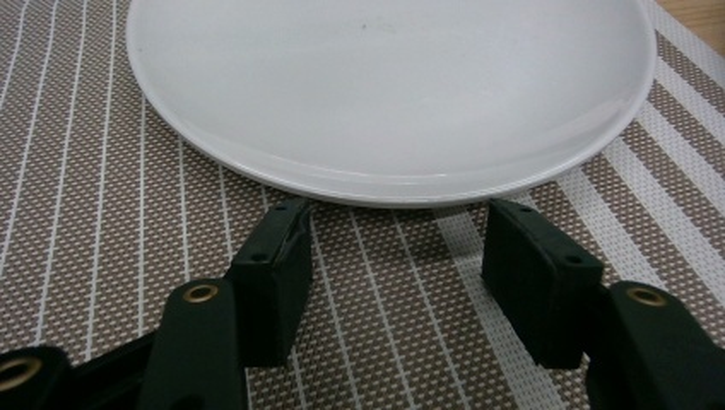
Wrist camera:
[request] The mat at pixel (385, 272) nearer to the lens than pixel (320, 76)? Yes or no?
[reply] Yes.
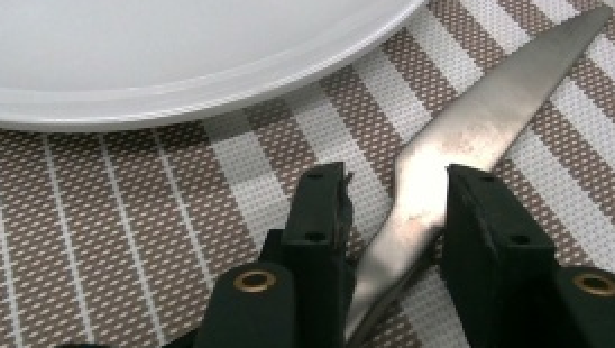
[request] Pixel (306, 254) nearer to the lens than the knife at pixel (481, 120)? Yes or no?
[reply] Yes.
